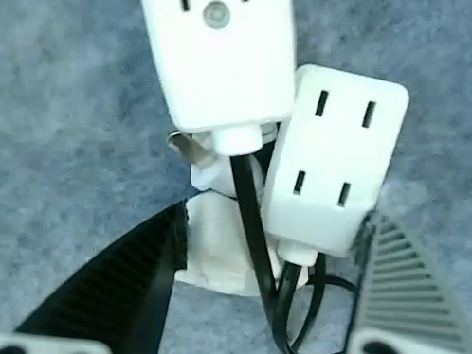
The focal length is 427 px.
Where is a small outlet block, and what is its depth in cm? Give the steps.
Position in the image: (333, 157)
Edge pixels: (304, 244), (356, 75)
Span in the image = √((356 − 304)² + (244 − 75)²) = 177 px
Real span ≈ 5.0 cm
Depth = focal length × real span ÷ span in the image = 427 × 5.0 ÷ 177 = 12.1 cm
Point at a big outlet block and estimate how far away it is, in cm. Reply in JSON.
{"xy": [213, 23], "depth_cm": 8.6}
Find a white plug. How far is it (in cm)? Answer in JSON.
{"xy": [213, 251], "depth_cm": 13.0}
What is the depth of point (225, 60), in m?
0.088
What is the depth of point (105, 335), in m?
0.083
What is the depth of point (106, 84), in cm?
12.6
